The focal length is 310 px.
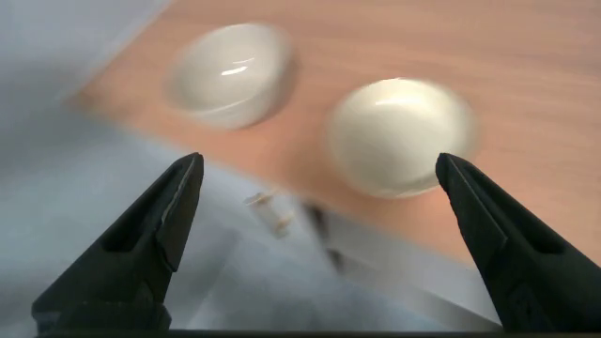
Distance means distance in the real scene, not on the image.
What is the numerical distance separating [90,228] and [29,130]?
246mm

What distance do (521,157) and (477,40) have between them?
17.2 cm

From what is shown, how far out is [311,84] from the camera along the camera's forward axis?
380 millimetres

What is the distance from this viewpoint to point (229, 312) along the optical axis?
3.400ft

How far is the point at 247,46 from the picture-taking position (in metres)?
0.372

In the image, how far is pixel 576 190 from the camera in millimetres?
253

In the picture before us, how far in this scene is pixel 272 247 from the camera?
1106 mm

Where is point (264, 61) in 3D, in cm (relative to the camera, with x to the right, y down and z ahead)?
(-4.2, -12.8, 37.0)

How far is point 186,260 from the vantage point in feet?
3.106

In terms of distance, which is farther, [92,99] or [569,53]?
[92,99]

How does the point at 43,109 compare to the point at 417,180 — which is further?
the point at 43,109

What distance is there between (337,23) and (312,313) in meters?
0.851

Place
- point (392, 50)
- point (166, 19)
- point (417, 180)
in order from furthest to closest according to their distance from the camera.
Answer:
point (166, 19), point (392, 50), point (417, 180)

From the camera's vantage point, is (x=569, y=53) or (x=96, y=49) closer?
(x=569, y=53)

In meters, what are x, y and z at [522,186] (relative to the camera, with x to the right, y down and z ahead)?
(0.191, 0.015, 0.263)

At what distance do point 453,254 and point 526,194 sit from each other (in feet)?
0.277

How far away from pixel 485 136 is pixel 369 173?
0.386 feet

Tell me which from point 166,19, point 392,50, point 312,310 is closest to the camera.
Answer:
point 392,50

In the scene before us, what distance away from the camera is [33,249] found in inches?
22.59

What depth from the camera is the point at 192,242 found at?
3.115 ft

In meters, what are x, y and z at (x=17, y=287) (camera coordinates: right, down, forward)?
(-0.526, 0.223, 0.575)

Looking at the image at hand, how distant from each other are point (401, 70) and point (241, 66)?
19.4 cm

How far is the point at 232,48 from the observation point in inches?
14.76
